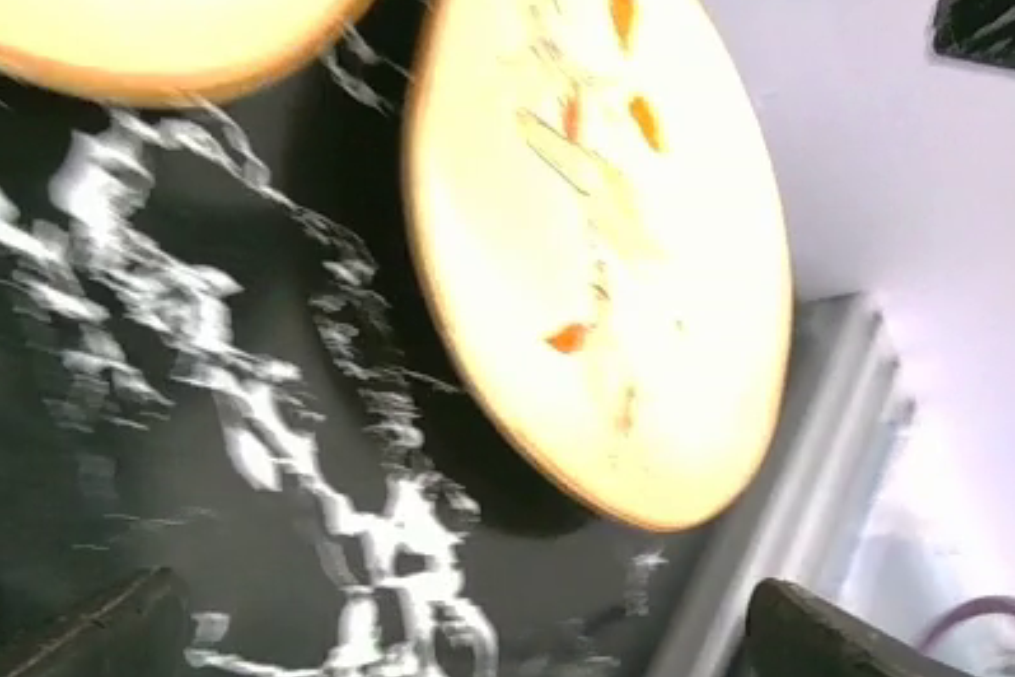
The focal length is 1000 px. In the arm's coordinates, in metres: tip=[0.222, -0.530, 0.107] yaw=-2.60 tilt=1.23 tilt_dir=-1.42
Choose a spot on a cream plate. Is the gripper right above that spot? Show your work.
Cream plate: pixel (596, 230)
Going straight down, the gripper lands at: (146, 626)
Gap right in the picture ≈ 0.142 m
Gap up in the picture ≈ 0.135 m
Picture right, in the arm's axes = (cos(yaw), sin(yaw)) = (cos(-2.60), sin(-2.60)) = (-0.857, -0.516)
Picture up, in the arm's axes = (-sin(yaw), cos(yaw)) = (0.516, -0.857)
Move = gap right × picture right + gap up × picture up = 0.142 × (-0.857, -0.516) + 0.135 × (0.516, -0.857) = (-0.052, -0.189) m
Goal = tip + move = (0.222, -0.530) + (-0.052, -0.189) = (0.170, -0.719) m
Length of the move = √((-0.052)² + (-0.189)²) = 0.196 m
Lined up (within 0.02 m)? 0.196 ≥ 0.02, so no
